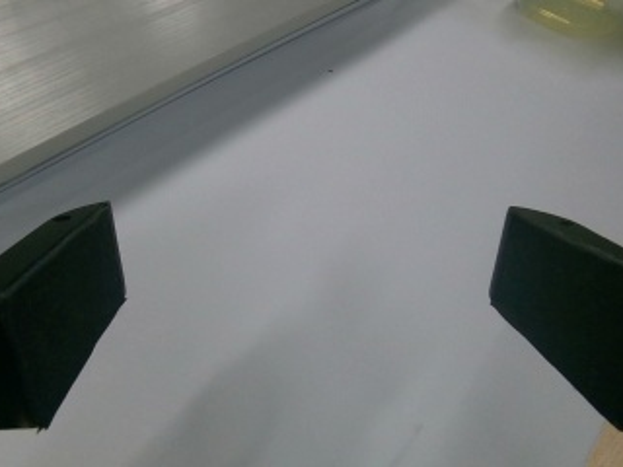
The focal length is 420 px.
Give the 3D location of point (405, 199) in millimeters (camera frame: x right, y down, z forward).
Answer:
(45, -16, 206)

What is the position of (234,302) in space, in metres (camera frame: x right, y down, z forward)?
(-0.030, 0.027, 0.163)

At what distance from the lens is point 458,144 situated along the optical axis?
23.5 centimetres

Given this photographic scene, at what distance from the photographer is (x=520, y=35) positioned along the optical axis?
316 millimetres

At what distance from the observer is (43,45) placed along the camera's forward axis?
8.94 inches

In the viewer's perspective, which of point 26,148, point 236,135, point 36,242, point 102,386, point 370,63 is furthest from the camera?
point 370,63

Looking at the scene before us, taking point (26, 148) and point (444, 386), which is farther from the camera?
point (26, 148)

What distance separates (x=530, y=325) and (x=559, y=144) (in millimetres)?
192

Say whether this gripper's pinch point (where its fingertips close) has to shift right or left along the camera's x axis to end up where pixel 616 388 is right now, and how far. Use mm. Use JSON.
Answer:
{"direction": "right", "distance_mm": 48}

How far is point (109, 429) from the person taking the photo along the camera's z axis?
0.131m

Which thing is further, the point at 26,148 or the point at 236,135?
the point at 236,135

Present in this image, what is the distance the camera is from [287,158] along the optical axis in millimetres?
214

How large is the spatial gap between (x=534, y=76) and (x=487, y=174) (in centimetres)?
10.8

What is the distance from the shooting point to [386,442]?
0.139 m

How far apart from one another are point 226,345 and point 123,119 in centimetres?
13.1

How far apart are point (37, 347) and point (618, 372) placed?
3.66 inches

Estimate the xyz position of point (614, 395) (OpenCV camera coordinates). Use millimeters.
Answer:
(49, 26, 72)

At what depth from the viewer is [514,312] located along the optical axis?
94 millimetres

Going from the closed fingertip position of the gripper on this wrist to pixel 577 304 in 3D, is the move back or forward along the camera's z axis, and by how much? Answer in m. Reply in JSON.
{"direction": "back", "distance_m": 0.033}

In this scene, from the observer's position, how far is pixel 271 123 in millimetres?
229

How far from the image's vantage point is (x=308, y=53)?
0.274 meters

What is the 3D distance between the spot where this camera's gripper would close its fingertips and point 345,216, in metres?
0.085

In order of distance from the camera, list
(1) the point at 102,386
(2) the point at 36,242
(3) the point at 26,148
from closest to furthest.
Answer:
(2) the point at 36,242 < (1) the point at 102,386 < (3) the point at 26,148

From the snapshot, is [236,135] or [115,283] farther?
[236,135]

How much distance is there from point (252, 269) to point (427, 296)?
72mm

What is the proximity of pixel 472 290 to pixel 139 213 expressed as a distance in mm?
147

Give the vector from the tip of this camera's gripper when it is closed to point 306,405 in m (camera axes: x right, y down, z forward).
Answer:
(-0.003, 0.056, 0.031)
